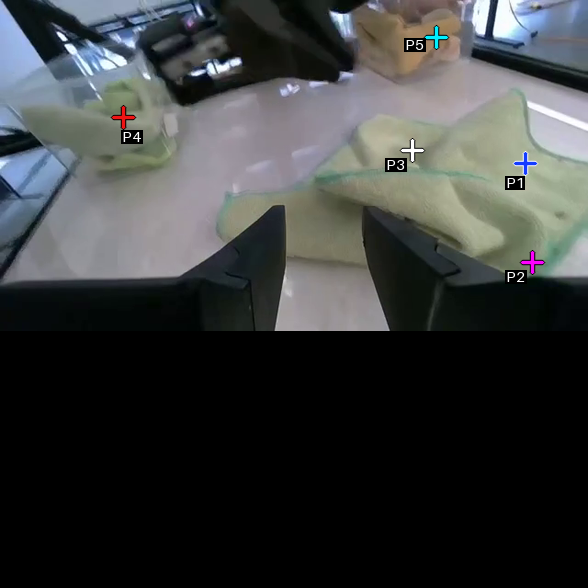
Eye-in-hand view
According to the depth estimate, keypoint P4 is 15.7 inches from the camera.
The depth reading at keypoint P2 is 8.5 inches.
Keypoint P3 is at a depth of 14.2 inches.
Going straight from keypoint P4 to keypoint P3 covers 14.8 inches.
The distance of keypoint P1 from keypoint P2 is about 5.3 inches.
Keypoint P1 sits 12.1 inches from the camera.
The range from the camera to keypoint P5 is 19.0 inches.
